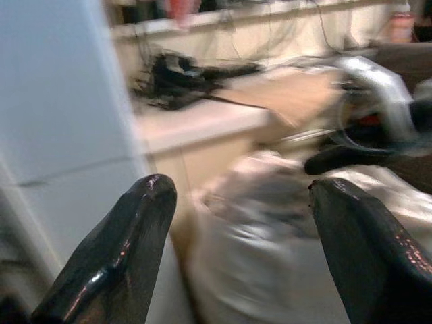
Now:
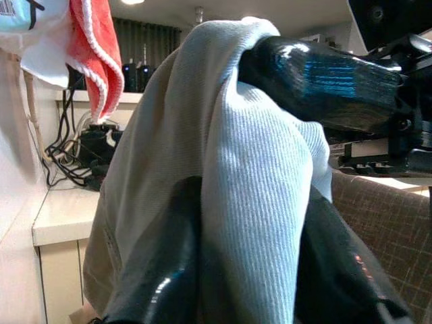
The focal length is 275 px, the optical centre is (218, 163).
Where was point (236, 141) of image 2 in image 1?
out of view
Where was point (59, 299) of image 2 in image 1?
hidden
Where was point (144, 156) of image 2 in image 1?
out of view
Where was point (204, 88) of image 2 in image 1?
out of view
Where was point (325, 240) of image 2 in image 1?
on the gripper
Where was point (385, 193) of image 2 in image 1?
out of view
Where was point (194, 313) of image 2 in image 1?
on the gripper
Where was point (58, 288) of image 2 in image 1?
hidden
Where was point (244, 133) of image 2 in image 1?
out of view
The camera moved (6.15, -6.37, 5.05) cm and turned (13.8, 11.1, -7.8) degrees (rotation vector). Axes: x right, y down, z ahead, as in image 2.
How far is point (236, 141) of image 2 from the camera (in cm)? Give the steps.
Match in image 1: out of view, so can't triangulate
Depth by eye ≈ 6.7 cm
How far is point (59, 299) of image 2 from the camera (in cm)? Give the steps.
Match in image 1: hidden, so can't triangulate
Depth by eye ≈ 52.3 cm
